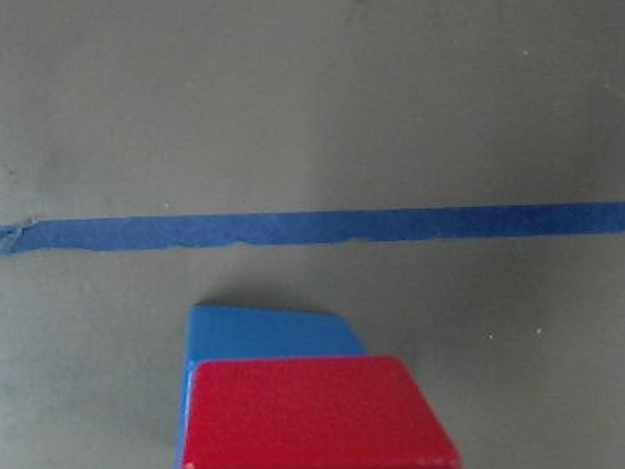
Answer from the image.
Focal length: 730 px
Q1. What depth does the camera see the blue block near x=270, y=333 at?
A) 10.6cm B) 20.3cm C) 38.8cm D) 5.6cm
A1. B

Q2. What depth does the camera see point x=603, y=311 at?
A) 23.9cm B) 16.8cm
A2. A

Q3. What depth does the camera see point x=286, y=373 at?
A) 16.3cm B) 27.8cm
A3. A

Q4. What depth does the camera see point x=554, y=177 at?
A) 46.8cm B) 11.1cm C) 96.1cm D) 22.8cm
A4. D

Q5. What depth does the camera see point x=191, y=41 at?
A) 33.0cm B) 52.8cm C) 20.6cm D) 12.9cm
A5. C

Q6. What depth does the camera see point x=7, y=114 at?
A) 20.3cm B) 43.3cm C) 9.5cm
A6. A

